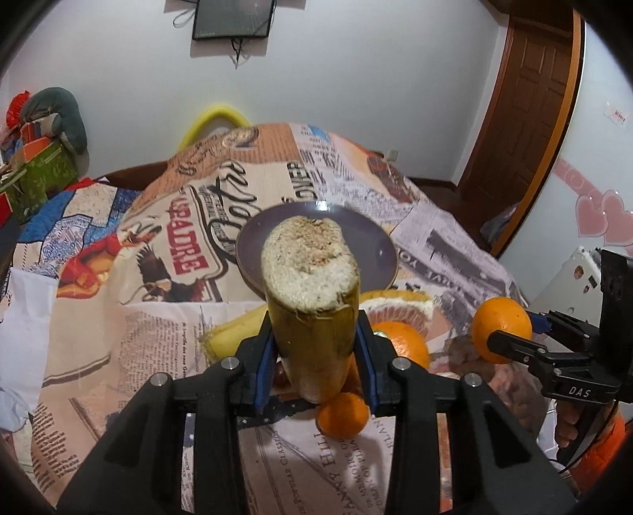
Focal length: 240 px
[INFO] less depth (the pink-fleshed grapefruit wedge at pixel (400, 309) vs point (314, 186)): the pink-fleshed grapefruit wedge at pixel (400, 309)
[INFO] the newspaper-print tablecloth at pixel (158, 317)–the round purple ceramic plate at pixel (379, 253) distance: 25.9cm
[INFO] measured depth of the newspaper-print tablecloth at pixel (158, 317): 18.3cm
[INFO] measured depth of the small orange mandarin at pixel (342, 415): 13.6cm
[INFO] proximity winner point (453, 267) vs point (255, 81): point (453, 267)
